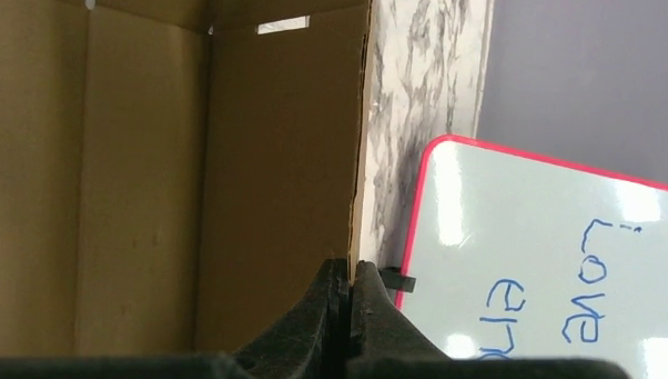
Give the depth of the spot at pixel (331, 252) relative to the camera. Measure in cm. Number only.
16.9
Between the spot at pixel (626, 310) and the spot at pixel (168, 185), what's closest to the camera?
spot at pixel (168, 185)
Say which is nearer to the lens: the spot at pixel (159, 325) or the spot at pixel (296, 317).
spot at pixel (296, 317)
Report the point-to-point distance between the spot at pixel (159, 325) and the spot at pixel (664, 356). Measure in cm. Number only.
46.6
How distant is the spot at pixel (331, 252) from the spot at pixel (296, 317)? Measure in cm. Number only.
7.3
What is the distance between the camera and the spot at pixel (249, 22)? Measure in cm. Number only.
20.8
What's the z-distance of the spot at pixel (664, 356) from the camera? Measure in cm. Number only.
44.0
